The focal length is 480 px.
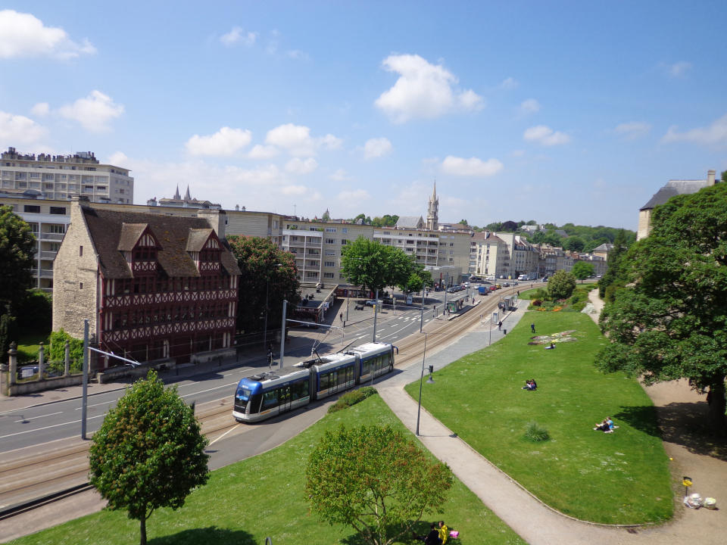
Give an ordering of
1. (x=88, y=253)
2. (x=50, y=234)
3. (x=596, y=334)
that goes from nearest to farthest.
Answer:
(x=88, y=253) → (x=596, y=334) → (x=50, y=234)

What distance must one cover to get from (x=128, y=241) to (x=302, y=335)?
30910mm

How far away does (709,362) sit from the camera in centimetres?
2497

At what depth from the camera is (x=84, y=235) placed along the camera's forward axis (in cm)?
4659

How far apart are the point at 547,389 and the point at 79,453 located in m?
35.9

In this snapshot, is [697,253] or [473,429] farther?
[473,429]

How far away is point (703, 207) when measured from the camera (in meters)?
29.0

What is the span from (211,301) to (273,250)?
465 inches

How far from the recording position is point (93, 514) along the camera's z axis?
80.5ft

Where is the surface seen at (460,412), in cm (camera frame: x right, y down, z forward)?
(772, 1114, 3784)

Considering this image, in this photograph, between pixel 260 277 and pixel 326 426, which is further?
pixel 260 277

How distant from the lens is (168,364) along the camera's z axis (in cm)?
4988

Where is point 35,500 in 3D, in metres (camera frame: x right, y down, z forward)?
(-17.12, 11.94, 24.94)

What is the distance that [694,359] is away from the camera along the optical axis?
2502 cm

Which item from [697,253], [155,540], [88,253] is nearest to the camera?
[155,540]

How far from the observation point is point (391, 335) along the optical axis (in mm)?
73688

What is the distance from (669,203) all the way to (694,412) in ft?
48.5

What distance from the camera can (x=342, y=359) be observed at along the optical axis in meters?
45.8

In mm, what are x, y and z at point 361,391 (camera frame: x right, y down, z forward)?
(-171, 10775, 43094)

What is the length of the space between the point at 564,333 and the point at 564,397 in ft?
86.8

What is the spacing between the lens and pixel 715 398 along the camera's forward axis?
96.6 ft

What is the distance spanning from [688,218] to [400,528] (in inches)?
975

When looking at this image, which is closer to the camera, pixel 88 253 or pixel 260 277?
pixel 88 253
